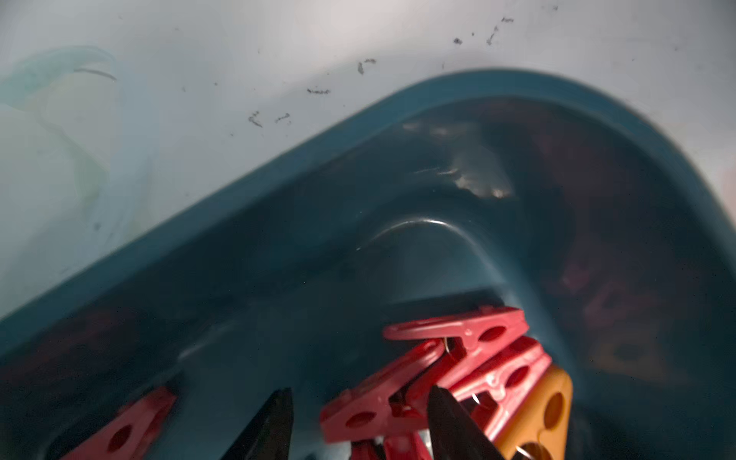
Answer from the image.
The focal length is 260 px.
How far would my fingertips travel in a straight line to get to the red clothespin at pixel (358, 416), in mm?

roughly 18 mm

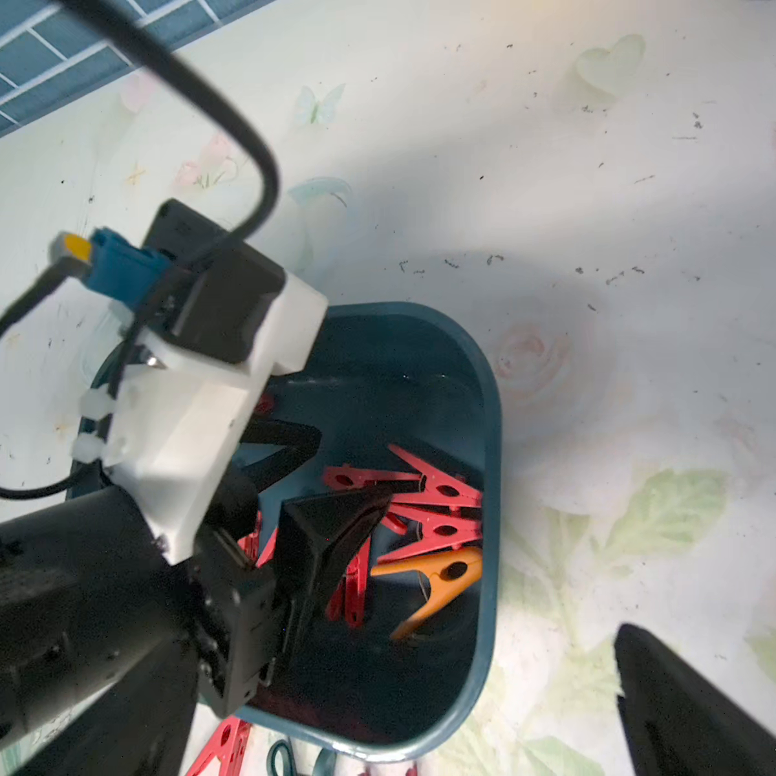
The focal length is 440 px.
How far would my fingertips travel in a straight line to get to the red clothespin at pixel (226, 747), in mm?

roughly 217 mm

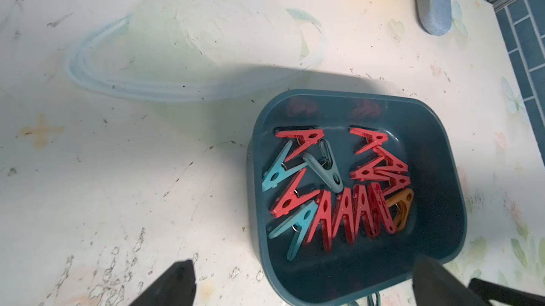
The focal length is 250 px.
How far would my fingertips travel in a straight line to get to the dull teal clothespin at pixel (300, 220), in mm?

roughly 160 mm

